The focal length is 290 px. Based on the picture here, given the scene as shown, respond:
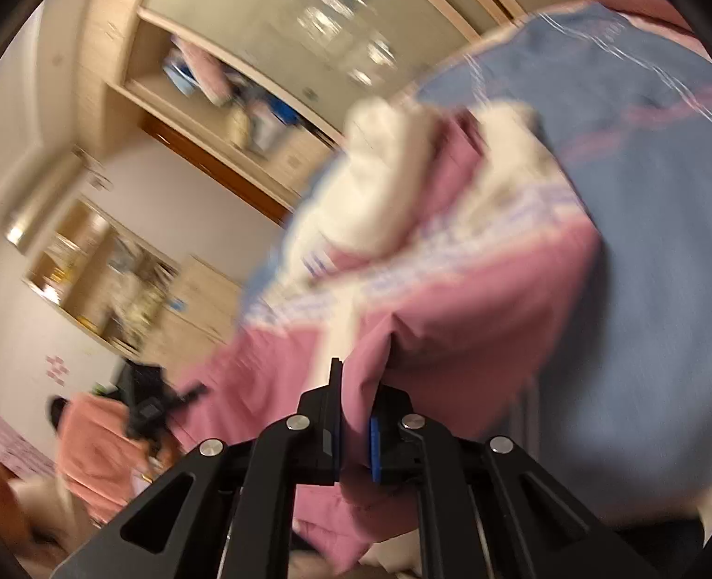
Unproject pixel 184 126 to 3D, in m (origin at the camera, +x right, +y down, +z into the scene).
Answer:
(-1.038, -0.996, 1.303)

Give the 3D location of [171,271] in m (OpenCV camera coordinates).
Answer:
(-1.435, -0.148, 1.896)

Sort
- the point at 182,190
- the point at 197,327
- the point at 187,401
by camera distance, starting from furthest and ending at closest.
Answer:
the point at 182,190
the point at 197,327
the point at 187,401

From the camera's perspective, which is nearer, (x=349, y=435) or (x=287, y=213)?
(x=349, y=435)

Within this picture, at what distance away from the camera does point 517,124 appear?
229 millimetres

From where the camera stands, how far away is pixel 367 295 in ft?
1.07

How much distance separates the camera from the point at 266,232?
259.4 centimetres

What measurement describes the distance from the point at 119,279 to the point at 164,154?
4.368 feet

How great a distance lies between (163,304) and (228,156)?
98.0cm

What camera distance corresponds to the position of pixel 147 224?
184.1cm

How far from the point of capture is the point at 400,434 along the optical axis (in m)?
0.08

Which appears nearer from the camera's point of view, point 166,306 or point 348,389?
point 348,389

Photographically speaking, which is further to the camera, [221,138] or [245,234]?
[245,234]

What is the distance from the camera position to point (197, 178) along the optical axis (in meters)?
2.22

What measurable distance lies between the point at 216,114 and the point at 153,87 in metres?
0.53

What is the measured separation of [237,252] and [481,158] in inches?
95.60

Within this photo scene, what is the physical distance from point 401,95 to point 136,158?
2.36 metres

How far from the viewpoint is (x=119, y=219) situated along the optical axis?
1668mm

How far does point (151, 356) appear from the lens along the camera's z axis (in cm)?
137.3

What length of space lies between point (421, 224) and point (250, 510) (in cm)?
29.8

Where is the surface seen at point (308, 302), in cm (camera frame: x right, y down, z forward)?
(-7.2, 1.9, 42.5)

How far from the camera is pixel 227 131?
4.555 feet

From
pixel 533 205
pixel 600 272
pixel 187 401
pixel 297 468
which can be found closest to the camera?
pixel 297 468
